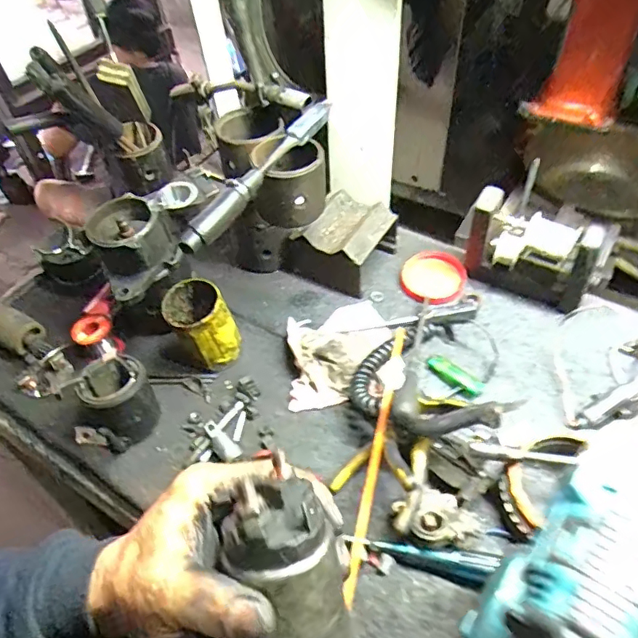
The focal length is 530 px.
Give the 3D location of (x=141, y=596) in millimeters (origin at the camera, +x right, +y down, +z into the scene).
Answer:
(-84, 132, 253)

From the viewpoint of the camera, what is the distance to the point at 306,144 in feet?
2.082

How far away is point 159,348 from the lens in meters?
0.718

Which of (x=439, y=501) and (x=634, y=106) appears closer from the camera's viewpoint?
(x=439, y=501)

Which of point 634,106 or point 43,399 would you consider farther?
point 634,106

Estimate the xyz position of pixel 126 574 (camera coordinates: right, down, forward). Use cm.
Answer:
(-9.7, 12.8, 26.7)

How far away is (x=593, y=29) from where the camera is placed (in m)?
0.741

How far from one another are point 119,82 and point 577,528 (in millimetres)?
470

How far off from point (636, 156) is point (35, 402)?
2.191 metres

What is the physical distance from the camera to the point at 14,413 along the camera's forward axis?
672mm

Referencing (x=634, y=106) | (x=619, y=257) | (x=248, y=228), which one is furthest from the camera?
(x=634, y=106)

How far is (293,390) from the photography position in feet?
2.166

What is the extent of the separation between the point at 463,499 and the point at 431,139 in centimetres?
85.5

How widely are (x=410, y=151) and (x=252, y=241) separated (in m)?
0.589

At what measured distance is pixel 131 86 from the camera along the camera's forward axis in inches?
18.75

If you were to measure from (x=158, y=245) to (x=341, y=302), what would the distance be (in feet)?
0.855

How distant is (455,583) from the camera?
0.527 metres

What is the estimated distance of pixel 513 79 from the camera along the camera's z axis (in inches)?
43.09

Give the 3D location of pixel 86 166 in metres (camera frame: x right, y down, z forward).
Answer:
(-0.763, -0.502, 1.751)

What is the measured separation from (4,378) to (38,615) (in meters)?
0.462

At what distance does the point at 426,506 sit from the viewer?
54.8 centimetres

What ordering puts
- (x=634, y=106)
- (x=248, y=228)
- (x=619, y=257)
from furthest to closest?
(x=634, y=106), (x=619, y=257), (x=248, y=228)
